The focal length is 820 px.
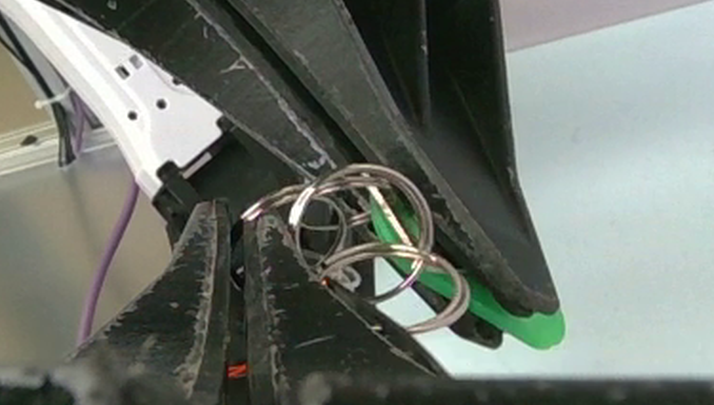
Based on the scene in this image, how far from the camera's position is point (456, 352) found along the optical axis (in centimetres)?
51.9

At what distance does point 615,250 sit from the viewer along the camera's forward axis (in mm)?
539

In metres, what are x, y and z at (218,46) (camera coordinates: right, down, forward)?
(-0.026, -0.029, 0.150)

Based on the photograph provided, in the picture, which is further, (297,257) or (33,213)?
(33,213)

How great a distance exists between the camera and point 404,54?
0.530 feet

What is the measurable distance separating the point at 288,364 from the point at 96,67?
0.42m

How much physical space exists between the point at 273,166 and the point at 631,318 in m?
0.22

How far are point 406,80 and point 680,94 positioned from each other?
51.5 centimetres

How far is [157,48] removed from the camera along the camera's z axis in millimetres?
153

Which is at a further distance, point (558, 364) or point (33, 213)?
point (33, 213)

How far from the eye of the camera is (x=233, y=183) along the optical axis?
474mm

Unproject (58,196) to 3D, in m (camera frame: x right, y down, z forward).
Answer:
(-0.295, -0.005, 0.779)

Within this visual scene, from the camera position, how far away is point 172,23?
0.492 feet

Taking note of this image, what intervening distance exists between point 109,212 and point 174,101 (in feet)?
0.99

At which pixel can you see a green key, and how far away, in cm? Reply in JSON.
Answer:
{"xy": [520, 324], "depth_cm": 15.0}

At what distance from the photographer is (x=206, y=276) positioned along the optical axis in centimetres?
10.3

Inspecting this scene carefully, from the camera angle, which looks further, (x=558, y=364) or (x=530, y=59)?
(x=530, y=59)

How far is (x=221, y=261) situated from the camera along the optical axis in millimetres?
111
